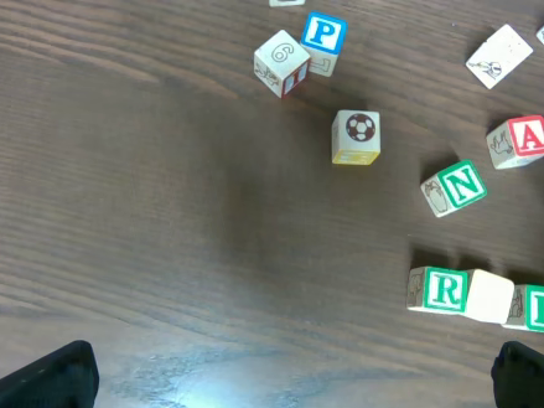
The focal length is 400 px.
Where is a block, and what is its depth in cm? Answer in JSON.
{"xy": [504, 50], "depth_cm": 30.7}
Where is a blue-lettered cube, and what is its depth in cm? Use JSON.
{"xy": [326, 29], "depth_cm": 29.6}
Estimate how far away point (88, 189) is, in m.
0.290
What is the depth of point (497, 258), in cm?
30.7
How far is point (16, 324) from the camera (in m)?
0.270
